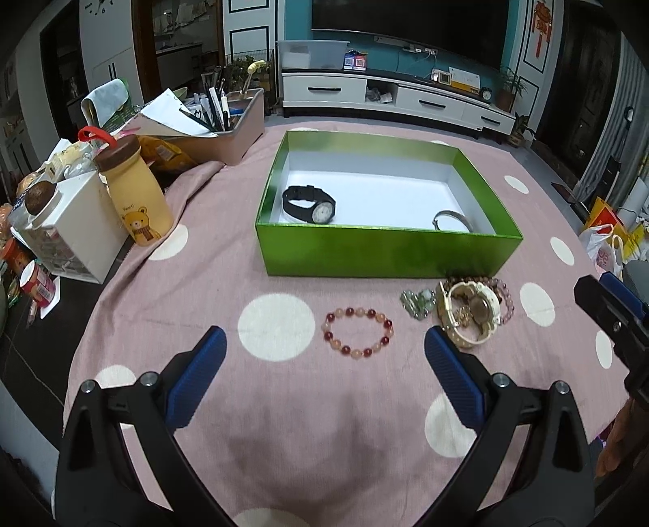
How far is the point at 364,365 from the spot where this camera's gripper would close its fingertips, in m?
0.098

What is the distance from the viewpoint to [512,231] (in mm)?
223

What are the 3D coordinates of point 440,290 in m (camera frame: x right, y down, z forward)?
(0.114, 0.032, 0.226)

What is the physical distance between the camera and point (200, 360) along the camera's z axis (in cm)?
8.1

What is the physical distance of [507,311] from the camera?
0.231 meters

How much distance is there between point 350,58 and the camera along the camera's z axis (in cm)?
137.5

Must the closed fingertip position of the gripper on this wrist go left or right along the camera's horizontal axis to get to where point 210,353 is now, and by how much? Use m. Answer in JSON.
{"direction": "left", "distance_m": 0.047}

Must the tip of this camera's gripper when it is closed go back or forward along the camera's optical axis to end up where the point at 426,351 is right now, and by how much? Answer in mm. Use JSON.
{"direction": "back", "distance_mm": 24}

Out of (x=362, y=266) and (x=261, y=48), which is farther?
(x=261, y=48)

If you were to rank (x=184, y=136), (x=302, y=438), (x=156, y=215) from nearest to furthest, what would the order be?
(x=302, y=438) → (x=156, y=215) → (x=184, y=136)

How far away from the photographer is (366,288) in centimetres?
25.1

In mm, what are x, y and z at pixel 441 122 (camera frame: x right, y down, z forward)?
(966, -1107, 1669)

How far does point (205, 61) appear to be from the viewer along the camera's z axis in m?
2.413

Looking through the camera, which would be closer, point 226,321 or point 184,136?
point 226,321

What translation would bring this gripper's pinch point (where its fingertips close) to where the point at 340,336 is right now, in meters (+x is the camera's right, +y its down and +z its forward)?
(0.014, 0.037, 0.087)

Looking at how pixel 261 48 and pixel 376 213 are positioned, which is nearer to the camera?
pixel 376 213

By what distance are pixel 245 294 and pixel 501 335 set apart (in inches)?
11.00

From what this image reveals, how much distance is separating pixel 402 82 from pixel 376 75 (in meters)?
0.201

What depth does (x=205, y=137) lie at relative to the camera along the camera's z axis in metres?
0.327

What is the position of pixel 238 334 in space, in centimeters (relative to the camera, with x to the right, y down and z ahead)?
(-7.9, 7.1, 21.3)

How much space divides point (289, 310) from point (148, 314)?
157 millimetres

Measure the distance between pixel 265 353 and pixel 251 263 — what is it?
10.2 centimetres

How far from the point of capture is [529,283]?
25.7cm

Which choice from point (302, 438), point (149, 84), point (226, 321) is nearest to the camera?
point (302, 438)

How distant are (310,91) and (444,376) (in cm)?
187.6

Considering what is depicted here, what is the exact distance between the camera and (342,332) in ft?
0.724

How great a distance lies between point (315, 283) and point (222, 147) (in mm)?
292
